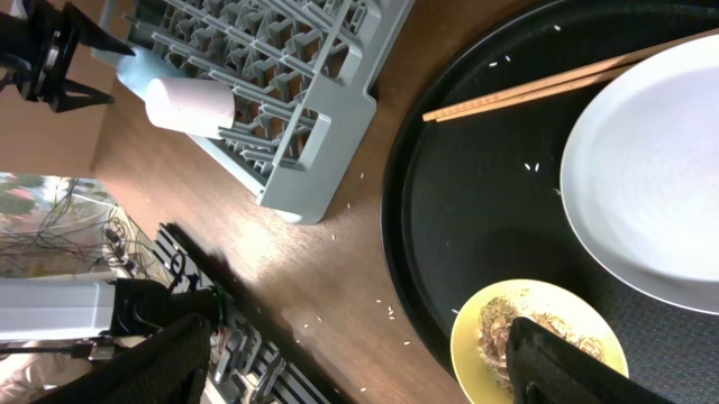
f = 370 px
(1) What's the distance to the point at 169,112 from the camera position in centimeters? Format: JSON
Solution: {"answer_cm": 43}
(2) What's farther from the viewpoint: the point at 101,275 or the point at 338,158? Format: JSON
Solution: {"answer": "point at 101,275"}
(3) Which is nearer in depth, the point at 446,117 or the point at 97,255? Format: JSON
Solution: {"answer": "point at 446,117"}
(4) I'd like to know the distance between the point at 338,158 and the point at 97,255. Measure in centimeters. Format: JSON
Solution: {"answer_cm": 295}
